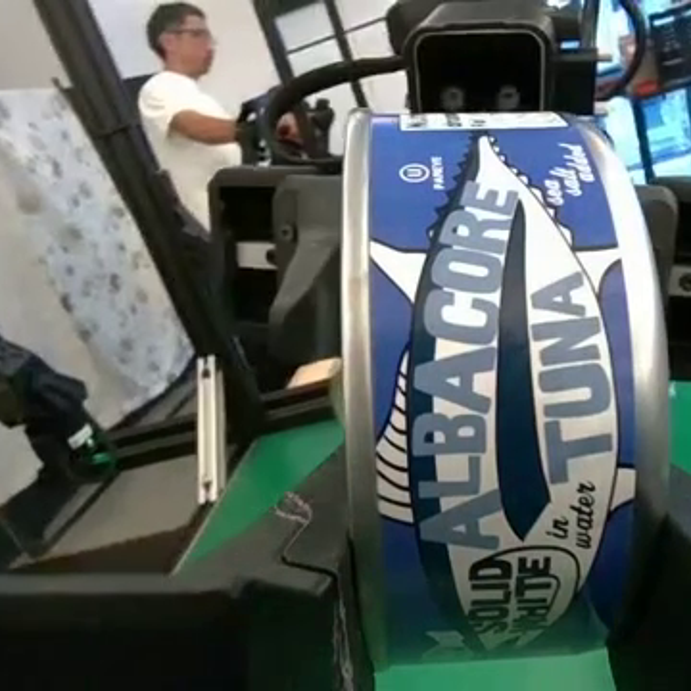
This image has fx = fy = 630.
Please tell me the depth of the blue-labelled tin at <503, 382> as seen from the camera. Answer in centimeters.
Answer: 6.3
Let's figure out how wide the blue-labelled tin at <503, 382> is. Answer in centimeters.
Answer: 3.4
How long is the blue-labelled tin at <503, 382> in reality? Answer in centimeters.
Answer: 6.6
